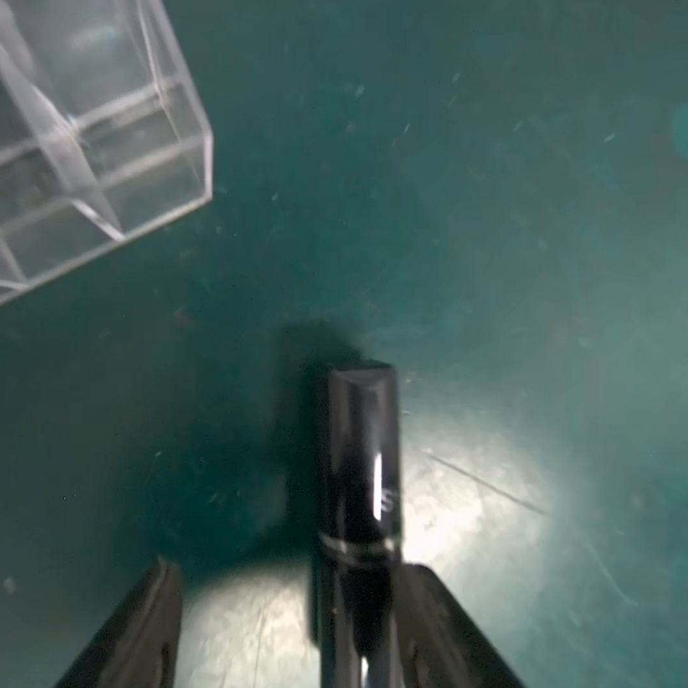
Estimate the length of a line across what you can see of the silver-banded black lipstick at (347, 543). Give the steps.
Real size ≈ 1.8 cm
Edge pixels: (319, 543), (400, 543)
Size in the image = 400 - 319 = 81 px
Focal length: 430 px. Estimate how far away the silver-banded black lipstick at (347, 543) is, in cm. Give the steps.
Depth = focal length · real size / size in the image = 430 · 1.8 / 81 = 9.6 cm
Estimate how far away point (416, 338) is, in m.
0.112
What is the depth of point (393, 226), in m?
0.110
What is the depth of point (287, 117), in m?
0.104
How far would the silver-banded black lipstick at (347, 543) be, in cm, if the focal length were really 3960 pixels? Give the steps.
Depth = focal length · real size / size in the image = 3960 · 1.8 / 81 = 88.0 cm
